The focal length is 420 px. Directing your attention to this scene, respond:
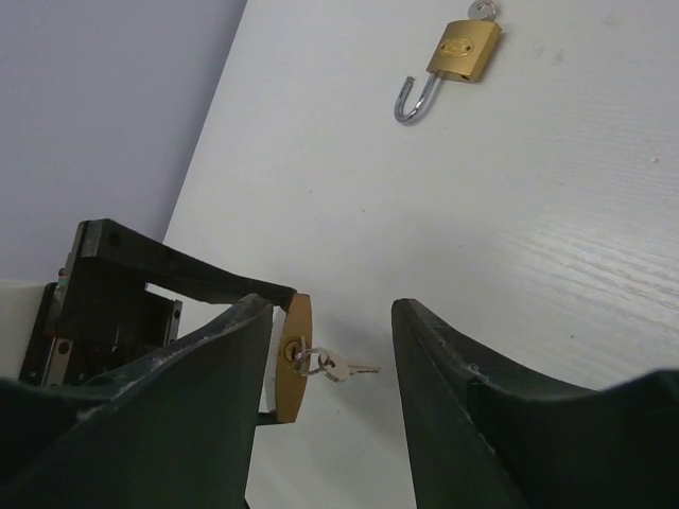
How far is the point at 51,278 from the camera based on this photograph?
28.60 inches

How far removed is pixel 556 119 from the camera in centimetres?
25.2

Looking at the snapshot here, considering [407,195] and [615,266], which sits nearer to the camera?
[615,266]

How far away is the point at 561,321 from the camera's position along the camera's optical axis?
8.80 inches

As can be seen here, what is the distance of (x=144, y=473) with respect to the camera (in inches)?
2.16

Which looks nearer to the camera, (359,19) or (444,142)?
(444,142)

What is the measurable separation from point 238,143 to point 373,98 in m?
0.289

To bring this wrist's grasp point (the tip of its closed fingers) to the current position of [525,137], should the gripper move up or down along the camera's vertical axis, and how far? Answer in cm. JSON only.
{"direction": "up", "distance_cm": 9.2}

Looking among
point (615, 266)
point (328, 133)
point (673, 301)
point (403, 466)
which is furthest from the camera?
point (328, 133)

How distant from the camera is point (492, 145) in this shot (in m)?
0.282

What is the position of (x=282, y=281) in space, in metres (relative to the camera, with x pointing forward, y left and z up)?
(0.438, 0.057, -0.032)

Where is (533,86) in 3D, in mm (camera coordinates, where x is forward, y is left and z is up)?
(269, -128, 107)

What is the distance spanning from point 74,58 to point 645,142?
764 mm

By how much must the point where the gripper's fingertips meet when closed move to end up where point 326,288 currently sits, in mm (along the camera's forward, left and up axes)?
(232, 7, -16)

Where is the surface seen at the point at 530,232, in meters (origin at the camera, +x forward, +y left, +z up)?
(0.248, -0.116, 0.011)

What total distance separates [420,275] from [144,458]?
263 millimetres

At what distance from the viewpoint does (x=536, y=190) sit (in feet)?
0.825

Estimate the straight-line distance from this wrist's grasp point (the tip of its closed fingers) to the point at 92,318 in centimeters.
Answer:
14.3

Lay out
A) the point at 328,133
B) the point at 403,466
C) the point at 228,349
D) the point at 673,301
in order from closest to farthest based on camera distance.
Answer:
the point at 228,349
the point at 673,301
the point at 403,466
the point at 328,133

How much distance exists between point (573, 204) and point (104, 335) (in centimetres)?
26.8

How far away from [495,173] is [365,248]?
0.123 metres

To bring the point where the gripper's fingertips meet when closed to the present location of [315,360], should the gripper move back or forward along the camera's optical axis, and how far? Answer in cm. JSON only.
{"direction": "forward", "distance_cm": 8.0}

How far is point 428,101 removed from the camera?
338mm

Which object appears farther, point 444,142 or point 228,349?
point 444,142

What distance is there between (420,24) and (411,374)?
350mm

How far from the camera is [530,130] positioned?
263 mm

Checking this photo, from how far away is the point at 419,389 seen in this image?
0.104 meters
